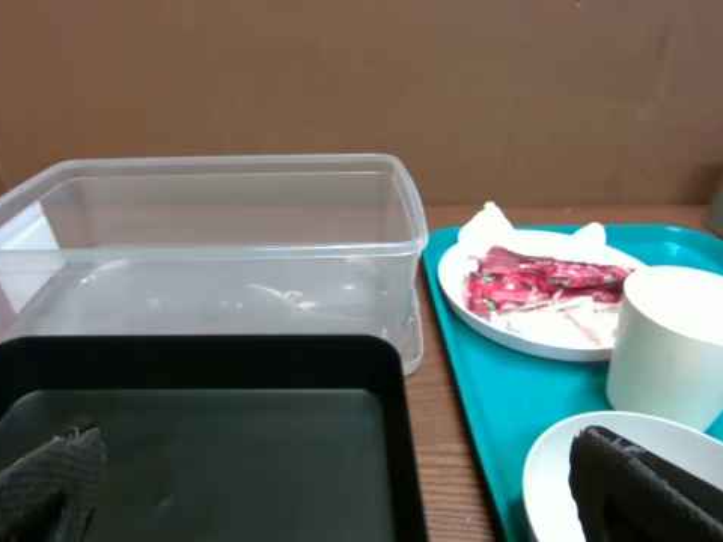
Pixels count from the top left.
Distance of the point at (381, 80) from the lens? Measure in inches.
about 21.6 in
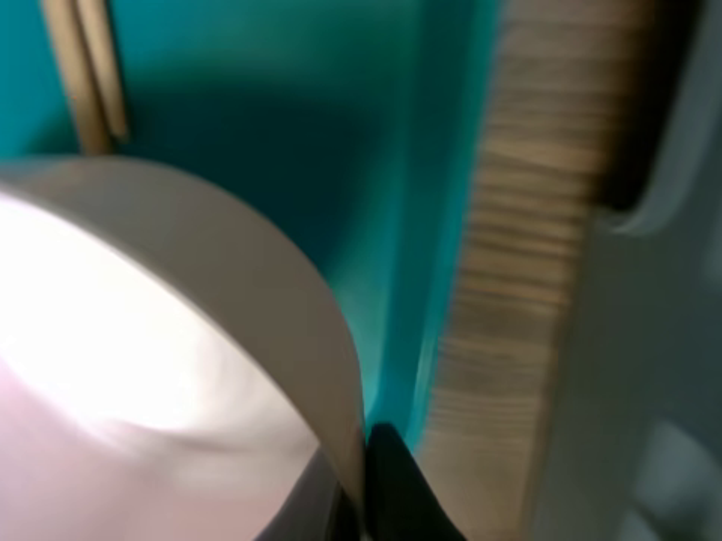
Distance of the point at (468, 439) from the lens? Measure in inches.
about 7.2 in
